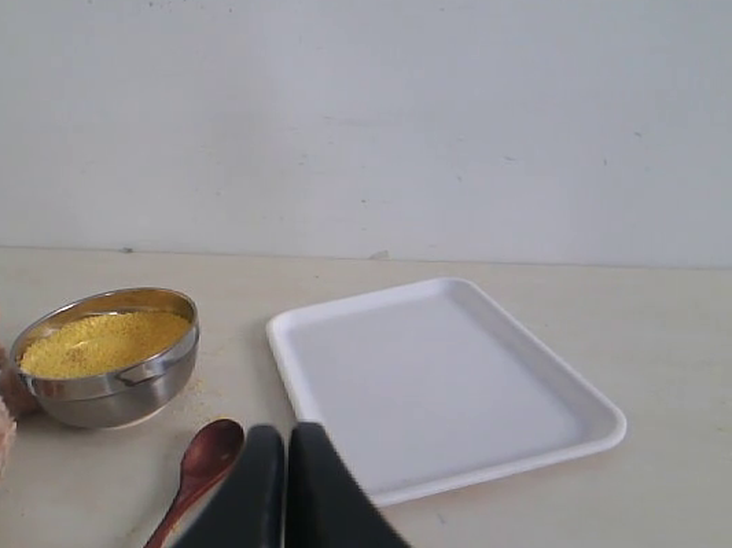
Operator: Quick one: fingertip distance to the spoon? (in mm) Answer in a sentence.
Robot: I estimate 354 mm.
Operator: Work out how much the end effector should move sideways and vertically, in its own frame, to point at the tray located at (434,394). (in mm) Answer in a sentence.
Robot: You'd move 109 mm right and 170 mm down.
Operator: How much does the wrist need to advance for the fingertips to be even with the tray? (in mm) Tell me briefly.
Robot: Close to 333 mm.
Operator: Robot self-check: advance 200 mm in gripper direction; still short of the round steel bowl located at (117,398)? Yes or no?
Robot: yes
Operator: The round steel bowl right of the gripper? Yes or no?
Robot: no
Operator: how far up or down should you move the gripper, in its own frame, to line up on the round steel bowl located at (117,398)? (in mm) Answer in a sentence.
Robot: Move 158 mm down.
